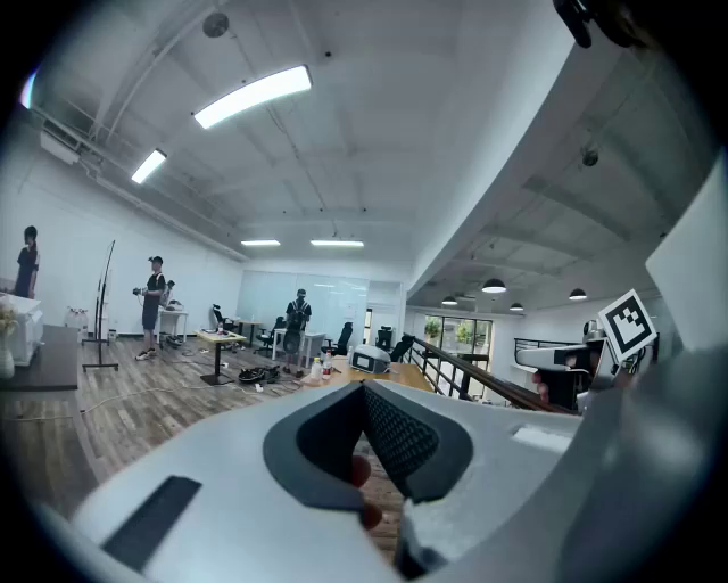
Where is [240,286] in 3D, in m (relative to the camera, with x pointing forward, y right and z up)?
(5.366, -4.358, 0.268)

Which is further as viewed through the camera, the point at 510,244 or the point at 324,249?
the point at 324,249

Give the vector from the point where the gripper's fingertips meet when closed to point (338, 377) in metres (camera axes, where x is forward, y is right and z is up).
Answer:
(1.249, -0.219, -0.650)

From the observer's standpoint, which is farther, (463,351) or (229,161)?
(463,351)

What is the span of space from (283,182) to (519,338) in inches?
386.41

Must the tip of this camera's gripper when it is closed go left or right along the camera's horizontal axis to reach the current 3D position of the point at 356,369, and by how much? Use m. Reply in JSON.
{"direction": "left", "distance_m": 0.076}

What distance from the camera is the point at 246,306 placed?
16.915 ft

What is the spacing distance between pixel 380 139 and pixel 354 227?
245.3 cm

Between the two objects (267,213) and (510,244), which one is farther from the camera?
(267,213)

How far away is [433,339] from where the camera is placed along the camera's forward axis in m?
6.64

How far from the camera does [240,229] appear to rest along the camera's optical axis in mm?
4821

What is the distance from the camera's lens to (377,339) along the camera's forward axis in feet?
19.12

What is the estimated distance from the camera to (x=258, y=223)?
14.816 feet

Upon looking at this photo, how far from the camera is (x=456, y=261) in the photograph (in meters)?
4.97

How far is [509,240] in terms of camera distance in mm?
3466

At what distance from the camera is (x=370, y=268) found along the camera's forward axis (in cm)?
487.3

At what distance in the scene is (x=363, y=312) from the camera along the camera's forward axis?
4693 mm

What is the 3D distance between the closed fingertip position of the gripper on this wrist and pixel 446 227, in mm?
2070

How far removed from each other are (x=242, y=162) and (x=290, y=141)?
1234 millimetres

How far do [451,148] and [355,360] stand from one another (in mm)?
2601

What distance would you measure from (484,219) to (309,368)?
4.11 meters

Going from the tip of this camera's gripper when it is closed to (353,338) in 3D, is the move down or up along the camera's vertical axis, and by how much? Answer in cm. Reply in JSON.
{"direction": "down", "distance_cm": 116.0}

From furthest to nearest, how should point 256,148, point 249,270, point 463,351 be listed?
1. point 463,351
2. point 249,270
3. point 256,148

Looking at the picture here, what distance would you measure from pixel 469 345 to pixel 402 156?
23.221ft

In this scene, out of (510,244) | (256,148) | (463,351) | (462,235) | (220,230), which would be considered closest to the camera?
(462,235)

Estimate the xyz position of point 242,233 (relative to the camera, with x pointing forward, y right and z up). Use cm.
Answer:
(494.4, -405.6, 201.9)

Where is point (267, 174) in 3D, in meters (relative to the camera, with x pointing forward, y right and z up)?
(2.852, -1.956, 2.443)
